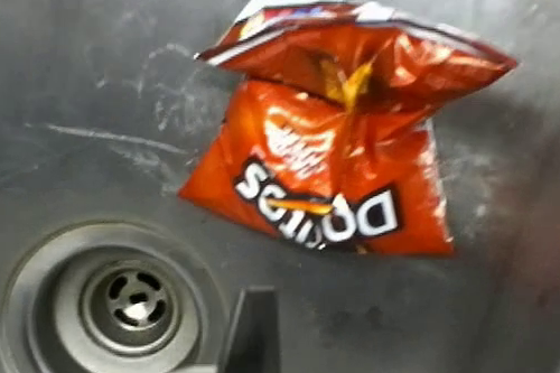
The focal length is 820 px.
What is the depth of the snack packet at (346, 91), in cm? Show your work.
Actual size ≈ 10.7 cm
Endpoints: (296, 242), (375, 5)
Size in the image = √((375 - 296)² + (242 - 5)²) = 250 px
Distance from the camera = focal length × actual size / size in the image = 820 × 10.7 / 250 = 35.1 cm
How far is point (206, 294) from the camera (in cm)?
40.5
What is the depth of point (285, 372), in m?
0.40
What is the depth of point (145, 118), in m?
0.39
